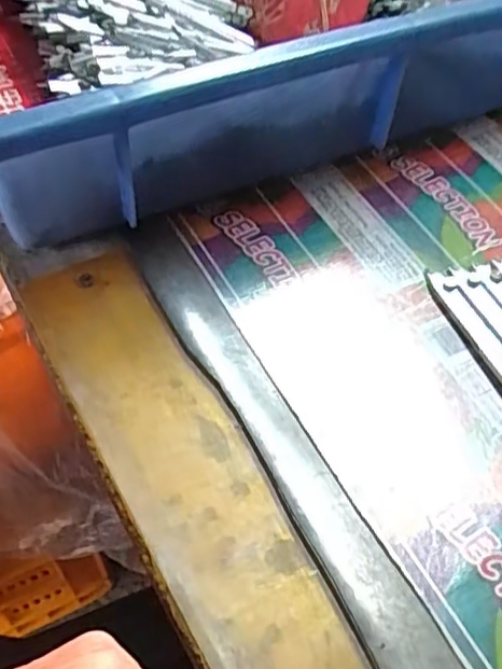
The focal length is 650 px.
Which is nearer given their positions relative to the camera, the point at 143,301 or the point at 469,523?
the point at 469,523

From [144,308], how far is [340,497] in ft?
0.414

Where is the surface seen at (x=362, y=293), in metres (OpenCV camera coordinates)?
(0.054, -0.019, 0.317)

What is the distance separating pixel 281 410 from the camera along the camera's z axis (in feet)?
0.897

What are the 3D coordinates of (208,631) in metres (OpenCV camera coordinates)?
(-0.015, 0.102, 0.212)

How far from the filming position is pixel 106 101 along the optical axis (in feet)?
0.883

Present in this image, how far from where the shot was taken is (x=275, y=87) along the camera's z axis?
1.006ft

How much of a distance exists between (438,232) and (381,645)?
21.8 cm

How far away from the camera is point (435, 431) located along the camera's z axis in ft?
0.891

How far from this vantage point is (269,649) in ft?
0.695

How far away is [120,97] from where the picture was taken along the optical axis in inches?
10.61

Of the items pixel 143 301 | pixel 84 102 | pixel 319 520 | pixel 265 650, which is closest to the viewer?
pixel 265 650

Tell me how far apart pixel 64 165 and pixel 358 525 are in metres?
0.194

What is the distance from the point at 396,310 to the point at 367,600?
143 mm

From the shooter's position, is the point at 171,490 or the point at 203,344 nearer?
the point at 171,490

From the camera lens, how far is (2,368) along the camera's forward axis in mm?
482

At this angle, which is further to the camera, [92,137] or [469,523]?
[92,137]

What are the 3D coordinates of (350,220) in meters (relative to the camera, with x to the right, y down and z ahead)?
(0.053, -0.059, 0.350)

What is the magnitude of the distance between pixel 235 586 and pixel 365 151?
0.849ft

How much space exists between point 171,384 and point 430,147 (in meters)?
0.221

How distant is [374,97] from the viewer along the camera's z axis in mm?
352

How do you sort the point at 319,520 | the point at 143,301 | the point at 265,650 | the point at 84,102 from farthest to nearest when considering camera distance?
the point at 143,301 → the point at 84,102 → the point at 319,520 → the point at 265,650

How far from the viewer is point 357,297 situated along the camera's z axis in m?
0.315
